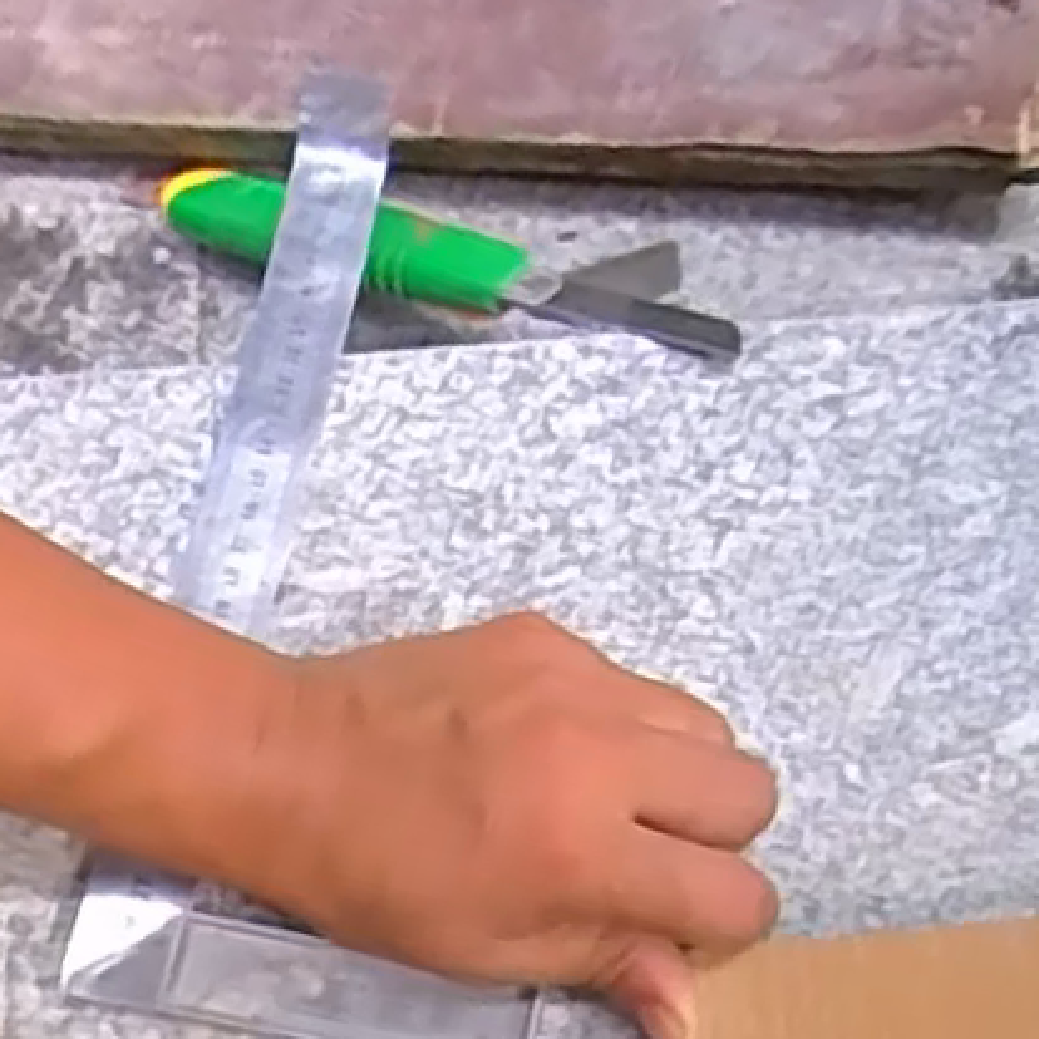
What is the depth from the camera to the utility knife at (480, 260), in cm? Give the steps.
Edges: (159, 196), (741, 332)
True size across the line of sight ≈ 18.7 cm
Apparent size = √((741 - 159)² + (332 - 196)²) = 598 px
Focal length ≈ 1540 px
Depth = focal length · true size / apparent size = 1540 · 18.7 / 598 = 48.2 cm
